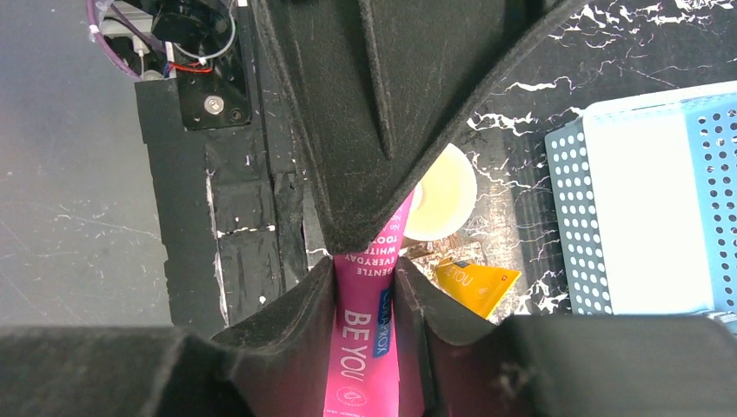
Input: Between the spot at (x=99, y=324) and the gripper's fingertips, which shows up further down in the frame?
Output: the spot at (x=99, y=324)
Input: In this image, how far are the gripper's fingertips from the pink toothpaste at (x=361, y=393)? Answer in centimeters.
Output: 5.2
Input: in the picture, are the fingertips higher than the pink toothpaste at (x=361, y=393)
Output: yes
